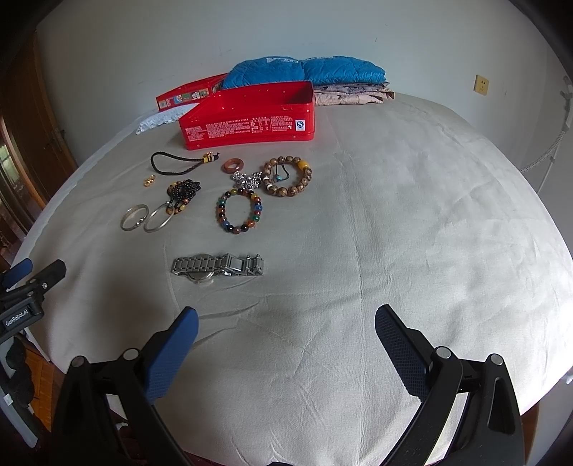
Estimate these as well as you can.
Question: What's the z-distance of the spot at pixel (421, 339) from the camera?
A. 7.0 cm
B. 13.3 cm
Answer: A.

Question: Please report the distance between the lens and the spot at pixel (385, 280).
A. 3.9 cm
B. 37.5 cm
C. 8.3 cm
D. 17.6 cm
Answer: D.

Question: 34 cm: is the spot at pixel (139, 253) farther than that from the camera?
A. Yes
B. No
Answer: B.

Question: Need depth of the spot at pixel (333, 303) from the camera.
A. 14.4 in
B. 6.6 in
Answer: B.

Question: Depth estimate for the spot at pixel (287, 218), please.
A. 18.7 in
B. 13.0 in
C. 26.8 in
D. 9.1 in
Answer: D.

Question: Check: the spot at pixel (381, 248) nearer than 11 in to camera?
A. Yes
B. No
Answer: A.

